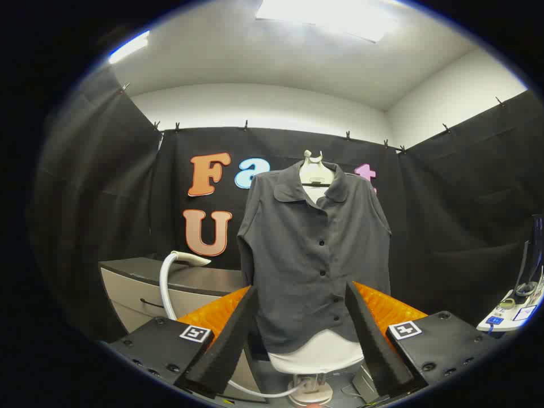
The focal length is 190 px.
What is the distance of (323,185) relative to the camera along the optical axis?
58.0 cm

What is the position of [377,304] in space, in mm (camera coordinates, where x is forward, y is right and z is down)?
(92, 68, 78)

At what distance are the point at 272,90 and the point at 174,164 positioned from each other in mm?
1995

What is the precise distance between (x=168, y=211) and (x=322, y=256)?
108.9 centimetres

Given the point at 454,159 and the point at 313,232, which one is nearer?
the point at 313,232

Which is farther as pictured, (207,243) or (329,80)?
(329,80)

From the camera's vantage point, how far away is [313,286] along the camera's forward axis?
1.516 feet

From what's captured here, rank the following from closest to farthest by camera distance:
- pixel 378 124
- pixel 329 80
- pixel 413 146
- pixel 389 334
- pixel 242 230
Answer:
pixel 389 334 → pixel 242 230 → pixel 413 146 → pixel 329 80 → pixel 378 124

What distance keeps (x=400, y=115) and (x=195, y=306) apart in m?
3.185

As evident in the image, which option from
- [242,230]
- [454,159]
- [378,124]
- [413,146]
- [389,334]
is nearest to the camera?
[389,334]

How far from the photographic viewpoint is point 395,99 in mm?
1978

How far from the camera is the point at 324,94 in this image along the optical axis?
91.86 inches

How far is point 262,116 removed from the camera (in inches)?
81.82

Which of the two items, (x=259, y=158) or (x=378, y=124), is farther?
(x=378, y=124)

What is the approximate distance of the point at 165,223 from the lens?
1118 mm

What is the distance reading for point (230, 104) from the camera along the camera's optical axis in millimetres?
2090

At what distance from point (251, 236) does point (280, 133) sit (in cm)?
109.3

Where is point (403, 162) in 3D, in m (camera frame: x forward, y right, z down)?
(1.284, 1.119, -0.439)

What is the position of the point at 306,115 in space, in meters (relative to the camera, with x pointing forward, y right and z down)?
(2.157, 0.410, -1.337)

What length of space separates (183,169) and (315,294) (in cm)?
119.1

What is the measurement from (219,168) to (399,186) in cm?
135.8

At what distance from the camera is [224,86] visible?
7.159 ft

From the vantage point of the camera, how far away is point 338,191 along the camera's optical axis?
1.800 feet
